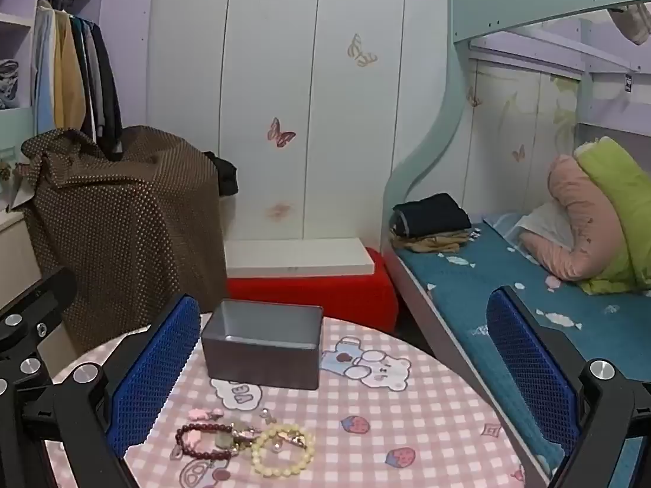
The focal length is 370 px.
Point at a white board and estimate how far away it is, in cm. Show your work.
Location: (357, 57)
Endpoints: (312, 88), (396, 94)
Apparent size = sqrt((396 - 312)**2 + (94 - 88)**2) = 84 px
Actual size ~ 39.2 cm
Depth = focal length * actual size / apparent size = 370 * 39.2 / 84 = 172.7 cm
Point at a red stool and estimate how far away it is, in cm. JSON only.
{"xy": [363, 299], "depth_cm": 147.7}
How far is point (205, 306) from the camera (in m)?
1.073
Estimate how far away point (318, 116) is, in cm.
162.3
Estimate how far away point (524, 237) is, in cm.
150.8
